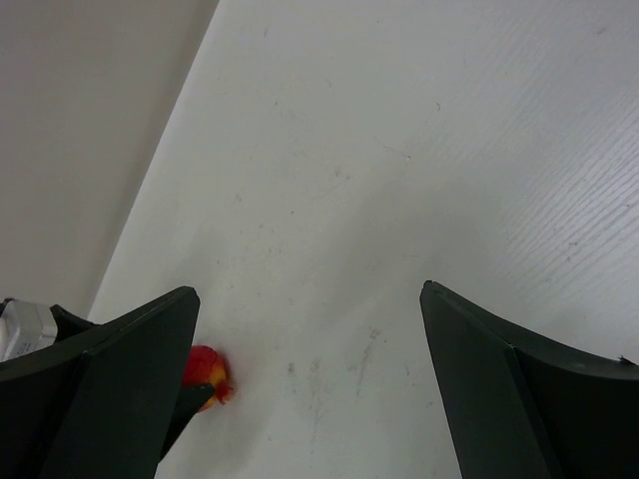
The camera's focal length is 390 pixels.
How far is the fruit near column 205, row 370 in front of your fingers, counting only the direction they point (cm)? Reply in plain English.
To be level with the fruit near column 205, row 370, the gripper must still advance 6.4cm.
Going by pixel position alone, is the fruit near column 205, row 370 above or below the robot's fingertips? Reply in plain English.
In the photo, the fruit near column 205, row 370 is below the robot's fingertips.
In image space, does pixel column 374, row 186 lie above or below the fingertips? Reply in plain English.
Pixel column 374, row 186 appears above the fingertips in the 2D image.
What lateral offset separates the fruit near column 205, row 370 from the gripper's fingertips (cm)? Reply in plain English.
The side offset from the fingertips to the fruit near column 205, row 370 works out to 10.4cm to the left.
